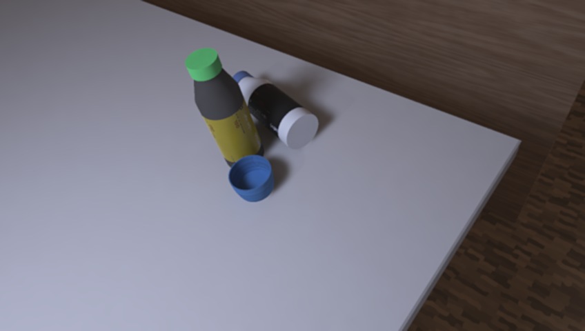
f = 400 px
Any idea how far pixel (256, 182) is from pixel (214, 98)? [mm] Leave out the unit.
106
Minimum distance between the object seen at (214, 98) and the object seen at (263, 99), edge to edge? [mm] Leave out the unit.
13
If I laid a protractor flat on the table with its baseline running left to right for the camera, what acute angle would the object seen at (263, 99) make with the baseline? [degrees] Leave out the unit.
52
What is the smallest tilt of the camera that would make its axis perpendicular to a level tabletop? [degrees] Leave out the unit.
39
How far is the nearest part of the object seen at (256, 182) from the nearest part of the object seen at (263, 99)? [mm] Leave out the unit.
30
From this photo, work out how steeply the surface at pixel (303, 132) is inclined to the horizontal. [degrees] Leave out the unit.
90
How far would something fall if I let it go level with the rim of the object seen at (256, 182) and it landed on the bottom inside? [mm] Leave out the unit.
22
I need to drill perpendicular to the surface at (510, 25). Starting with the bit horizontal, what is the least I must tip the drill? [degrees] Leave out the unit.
0
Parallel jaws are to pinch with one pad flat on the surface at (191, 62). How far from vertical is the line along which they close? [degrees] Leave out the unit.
0
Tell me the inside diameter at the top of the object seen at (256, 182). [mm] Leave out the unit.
43
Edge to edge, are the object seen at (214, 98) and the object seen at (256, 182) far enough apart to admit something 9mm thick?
No.
